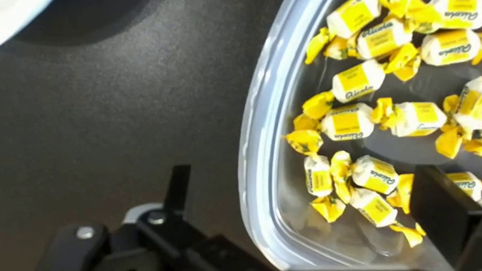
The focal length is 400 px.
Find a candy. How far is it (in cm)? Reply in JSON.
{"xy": [374, 176], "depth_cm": 21.6}
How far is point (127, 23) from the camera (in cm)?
22.3
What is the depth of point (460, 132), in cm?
20.7
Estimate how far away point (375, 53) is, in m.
0.196
